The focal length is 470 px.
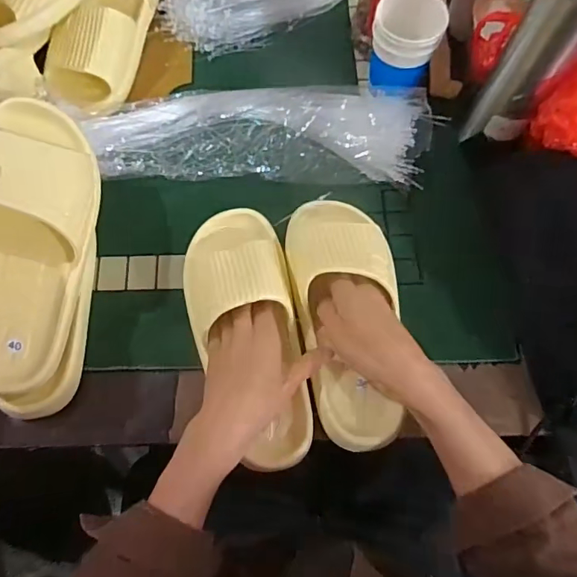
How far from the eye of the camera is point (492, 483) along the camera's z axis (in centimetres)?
35.4

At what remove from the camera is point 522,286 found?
460 millimetres

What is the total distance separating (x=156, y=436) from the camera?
422mm

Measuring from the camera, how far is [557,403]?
438 millimetres

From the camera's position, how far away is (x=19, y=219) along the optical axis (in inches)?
15.39

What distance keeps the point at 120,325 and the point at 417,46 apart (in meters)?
0.415

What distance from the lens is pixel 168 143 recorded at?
533 mm

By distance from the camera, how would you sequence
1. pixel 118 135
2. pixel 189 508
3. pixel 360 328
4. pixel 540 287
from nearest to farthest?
pixel 189 508, pixel 360 328, pixel 540 287, pixel 118 135

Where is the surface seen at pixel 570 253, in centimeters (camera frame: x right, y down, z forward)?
(24.5, -2.9, 42.9)

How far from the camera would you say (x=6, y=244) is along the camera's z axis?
395mm

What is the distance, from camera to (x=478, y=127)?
0.537 m

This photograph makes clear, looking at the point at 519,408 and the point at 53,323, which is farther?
the point at 519,408

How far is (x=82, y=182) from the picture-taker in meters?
0.431

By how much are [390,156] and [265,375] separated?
28.7cm

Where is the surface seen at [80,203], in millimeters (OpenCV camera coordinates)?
(-188, -75, 422)

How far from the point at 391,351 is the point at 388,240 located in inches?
6.62

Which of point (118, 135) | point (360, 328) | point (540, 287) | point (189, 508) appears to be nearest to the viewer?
point (189, 508)

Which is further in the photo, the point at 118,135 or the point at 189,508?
the point at 118,135

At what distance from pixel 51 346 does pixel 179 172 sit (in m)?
0.233

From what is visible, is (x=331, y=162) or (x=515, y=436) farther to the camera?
(x=331, y=162)

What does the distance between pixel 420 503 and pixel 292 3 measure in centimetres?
64.6

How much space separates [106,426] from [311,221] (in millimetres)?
292

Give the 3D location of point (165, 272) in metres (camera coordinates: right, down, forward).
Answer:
(-0.131, -0.016, 0.494)
